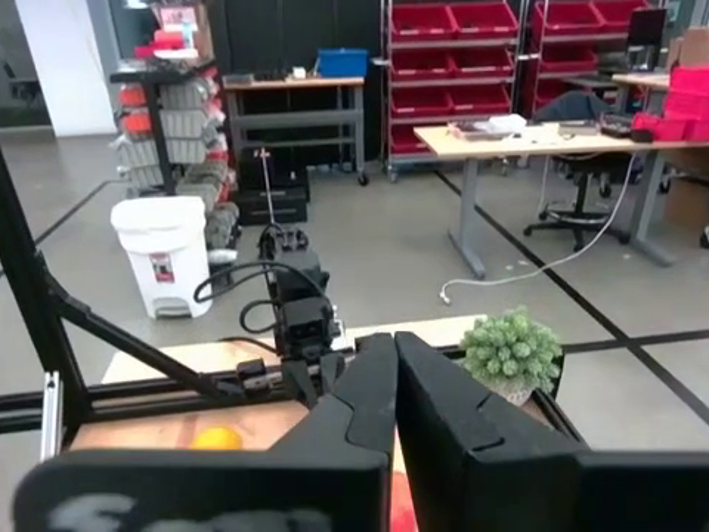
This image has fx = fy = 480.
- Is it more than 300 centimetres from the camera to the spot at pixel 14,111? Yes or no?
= yes
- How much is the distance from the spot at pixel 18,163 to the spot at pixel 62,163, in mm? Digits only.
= 457
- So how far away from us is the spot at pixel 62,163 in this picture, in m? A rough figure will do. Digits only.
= 5.13
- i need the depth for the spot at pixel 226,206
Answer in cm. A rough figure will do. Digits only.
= 318
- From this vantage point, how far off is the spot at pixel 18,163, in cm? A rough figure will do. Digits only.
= 507
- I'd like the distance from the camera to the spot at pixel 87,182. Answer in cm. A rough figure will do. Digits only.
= 465
